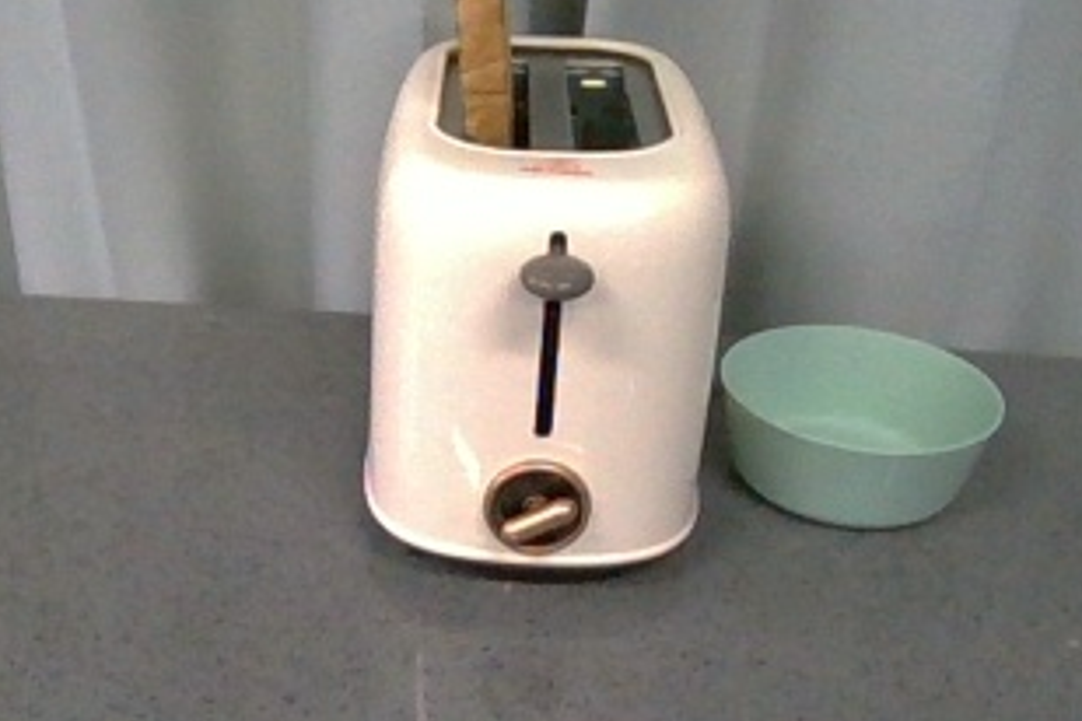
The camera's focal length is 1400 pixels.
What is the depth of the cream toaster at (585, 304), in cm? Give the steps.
Real size: about 12.3 cm
Edge pixels: (377, 295), (719, 311)
Size in the image = sqrt((719 - 377)^2 + (311 - 295)^2) = 342 px
Depth = focal length * real size / size in the image = 1400 * 12.3 / 342 = 50.4 cm
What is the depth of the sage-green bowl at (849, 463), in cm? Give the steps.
Real size: about 11.3 cm
Edge pixels: (730, 427), (999, 427)
Size in the image = 999 - 730 = 269 px
Depth = focal length * real size / size in the image = 1400 * 11.3 / 269 = 58.8 cm
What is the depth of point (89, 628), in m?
0.532
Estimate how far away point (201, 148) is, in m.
0.754
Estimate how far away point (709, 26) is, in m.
0.678
